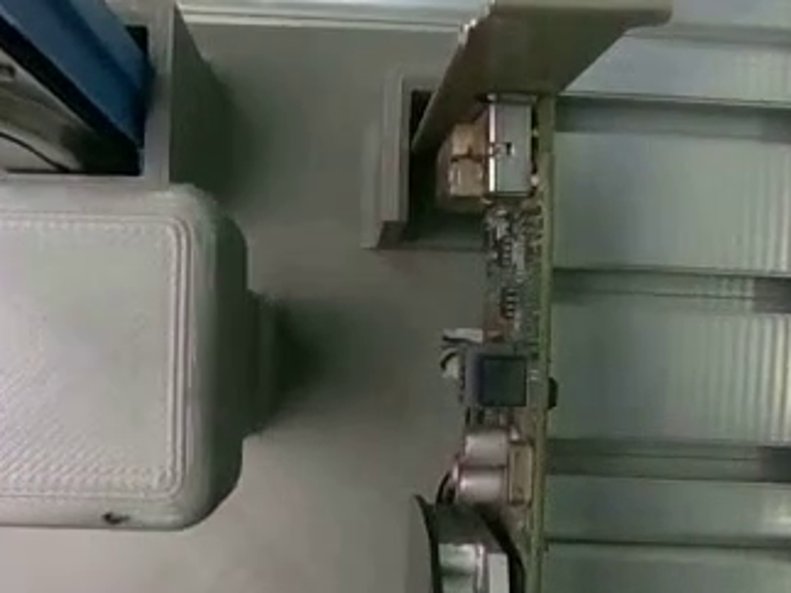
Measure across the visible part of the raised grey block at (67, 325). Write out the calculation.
True size ≈ 2.8 cm
Opposite edges: (67, 182), (67, 525)
Size in the image = 525 − 182 = 343 px
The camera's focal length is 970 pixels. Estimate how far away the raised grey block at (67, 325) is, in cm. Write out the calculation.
Distance = focal length × true size ÷ size in the image = 970 × 2.8 ÷ 343 = 7.9 cm
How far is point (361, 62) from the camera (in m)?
0.22
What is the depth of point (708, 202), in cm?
22.4
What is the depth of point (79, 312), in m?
0.08
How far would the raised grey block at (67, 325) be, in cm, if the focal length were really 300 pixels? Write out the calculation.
Distance = focal length × true size ÷ size in the image = 300 × 2.8 ÷ 343 = 2.4 cm
